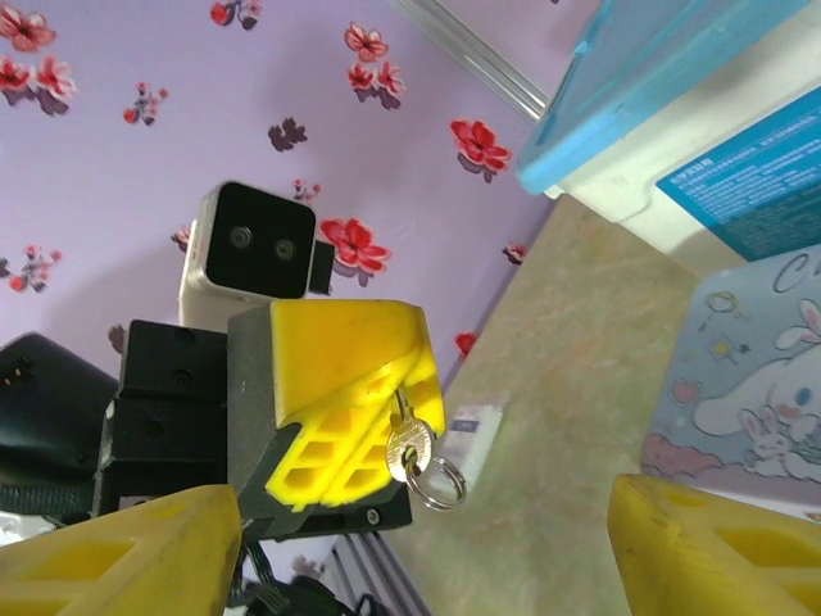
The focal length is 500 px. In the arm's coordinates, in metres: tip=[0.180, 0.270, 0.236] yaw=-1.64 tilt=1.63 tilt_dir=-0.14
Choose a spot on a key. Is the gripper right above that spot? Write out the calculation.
Key: at (407, 449)
Spot straight below the gripper: below the image
Gap right in the image ≈ -0.007 m
Gap up in the image ≈ 0.027 m
Image right, in the arm's axes = (cos(yaw), sin(yaw)) = (cos(-1.64), sin(-1.64)) = (-0.069, -0.998)
Image up, in the arm's axes = (-sin(yaw), cos(yaw)) = (0.998, -0.069)
Move = gap right × image right + gap up × image up = -0.007 × (-0.069, -0.998) + 0.027 × (0.998, -0.069) = (0.027, 0.005) m
New position = tip + move = (0.180, 0.270) + (0.027, 0.005) = (0.207, 0.275) m
Length of the move = √(0.027² + 0.005²) = 0.027 m
Lined up (within 0.02 m)? 0.027 ≥ 0.02, so no
